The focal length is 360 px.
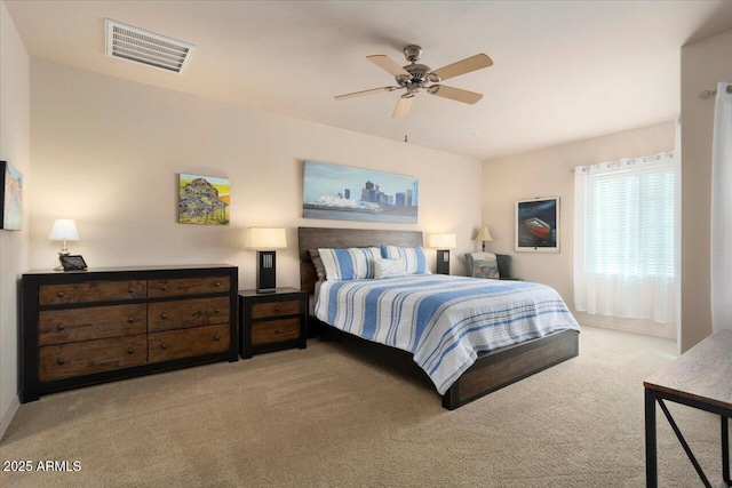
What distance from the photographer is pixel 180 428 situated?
7.41 feet

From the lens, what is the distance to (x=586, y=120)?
14.4 ft

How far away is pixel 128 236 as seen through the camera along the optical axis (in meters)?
3.44

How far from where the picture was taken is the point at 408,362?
9.60ft

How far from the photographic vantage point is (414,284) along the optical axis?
149 inches

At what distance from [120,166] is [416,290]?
10.0 ft

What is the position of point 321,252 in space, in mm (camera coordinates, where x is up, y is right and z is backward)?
(-98, -540, -4367)

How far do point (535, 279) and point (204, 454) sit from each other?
5321 millimetres

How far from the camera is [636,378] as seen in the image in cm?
312

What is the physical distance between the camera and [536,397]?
274 cm

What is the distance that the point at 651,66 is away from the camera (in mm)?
3086

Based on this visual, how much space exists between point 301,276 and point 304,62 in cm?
245

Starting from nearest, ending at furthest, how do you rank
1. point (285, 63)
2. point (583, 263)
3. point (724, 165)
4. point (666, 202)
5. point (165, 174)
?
point (724, 165) < point (285, 63) < point (165, 174) < point (666, 202) < point (583, 263)

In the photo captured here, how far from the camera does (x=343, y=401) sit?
8.70ft

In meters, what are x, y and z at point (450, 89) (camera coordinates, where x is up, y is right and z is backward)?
(1.25, 0.68, -2.88)

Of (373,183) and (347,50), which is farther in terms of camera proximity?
(373,183)

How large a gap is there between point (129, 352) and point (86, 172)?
1.69 m

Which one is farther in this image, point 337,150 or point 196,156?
point 337,150

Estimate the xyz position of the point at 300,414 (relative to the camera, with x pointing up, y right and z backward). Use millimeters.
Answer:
(-1170, -452, -2447)

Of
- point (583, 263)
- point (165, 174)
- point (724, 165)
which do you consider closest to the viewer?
point (724, 165)

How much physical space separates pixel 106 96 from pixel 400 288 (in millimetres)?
3297

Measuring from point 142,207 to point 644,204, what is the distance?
19.4 feet
